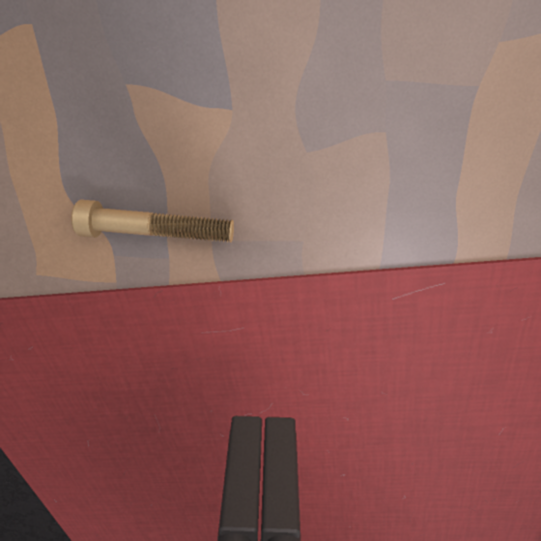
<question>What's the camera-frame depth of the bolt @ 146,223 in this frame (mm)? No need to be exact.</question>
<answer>Close to 141 millimetres.</answer>
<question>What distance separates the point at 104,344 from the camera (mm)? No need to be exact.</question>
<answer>Approximately 184 millimetres.</answer>
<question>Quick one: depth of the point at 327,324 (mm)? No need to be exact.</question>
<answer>Roughly 170 millimetres from the viewpoint.</answer>
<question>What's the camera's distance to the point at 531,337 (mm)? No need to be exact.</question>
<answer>Estimated at 168 millimetres.</answer>
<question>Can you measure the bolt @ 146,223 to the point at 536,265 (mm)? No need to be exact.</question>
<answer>Somewhere around 135 millimetres.</answer>
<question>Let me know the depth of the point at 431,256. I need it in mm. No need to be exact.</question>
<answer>It's about 153 millimetres away.</answer>
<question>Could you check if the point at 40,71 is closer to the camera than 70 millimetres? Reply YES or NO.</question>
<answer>NO.</answer>
